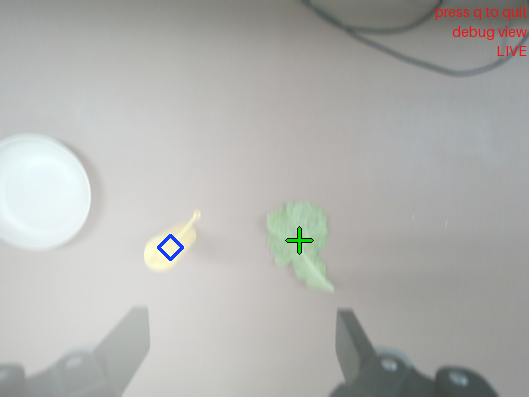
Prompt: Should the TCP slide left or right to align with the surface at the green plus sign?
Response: right

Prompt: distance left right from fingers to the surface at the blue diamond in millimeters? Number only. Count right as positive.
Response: -120

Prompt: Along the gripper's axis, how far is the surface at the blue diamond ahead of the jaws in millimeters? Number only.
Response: 279

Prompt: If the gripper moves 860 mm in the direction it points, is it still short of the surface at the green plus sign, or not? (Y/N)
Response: N

